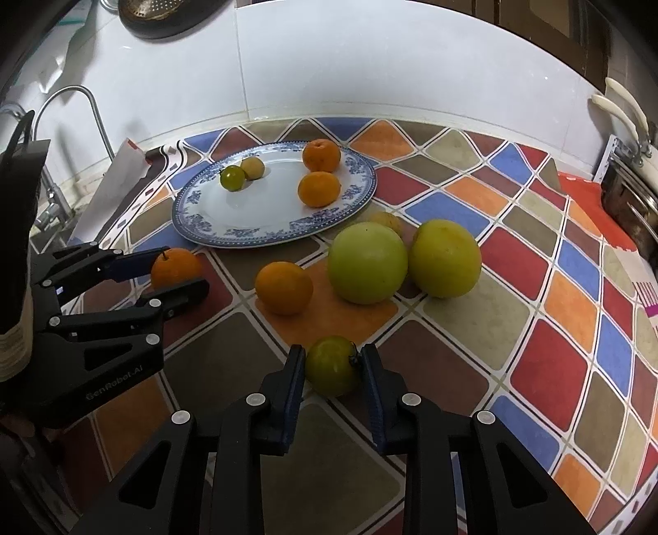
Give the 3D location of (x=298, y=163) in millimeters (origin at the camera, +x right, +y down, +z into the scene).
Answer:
(-42, -145, 284)

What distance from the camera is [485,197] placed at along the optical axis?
24.7 cm

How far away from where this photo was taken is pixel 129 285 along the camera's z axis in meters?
0.175

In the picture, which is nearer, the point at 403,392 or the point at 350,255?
the point at 403,392

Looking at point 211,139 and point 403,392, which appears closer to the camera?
point 403,392

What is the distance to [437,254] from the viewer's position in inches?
5.30

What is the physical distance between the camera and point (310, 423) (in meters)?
0.115

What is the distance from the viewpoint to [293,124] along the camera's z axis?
0.309 m

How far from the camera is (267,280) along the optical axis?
5.63 inches

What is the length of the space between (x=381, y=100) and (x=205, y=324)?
0.368m

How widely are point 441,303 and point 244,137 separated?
1.142ft

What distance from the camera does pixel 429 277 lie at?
0.141 m

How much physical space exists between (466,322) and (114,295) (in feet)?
0.945

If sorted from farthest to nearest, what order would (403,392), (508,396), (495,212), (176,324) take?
1. (495,212)
2. (176,324)
3. (508,396)
4. (403,392)

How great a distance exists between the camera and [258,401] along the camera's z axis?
2.96 inches

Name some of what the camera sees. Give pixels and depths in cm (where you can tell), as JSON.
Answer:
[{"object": "faucet", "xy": [99, 123]}, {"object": "smooth green fruit", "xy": [333, 366], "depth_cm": 10.9}, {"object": "large green fruit", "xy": [367, 264], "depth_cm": 13.6}, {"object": "small yellow fruit", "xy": [387, 221]}]

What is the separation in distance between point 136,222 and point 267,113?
24.8 cm

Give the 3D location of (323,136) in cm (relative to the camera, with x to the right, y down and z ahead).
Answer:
(-1.3, -20.7, 31.6)
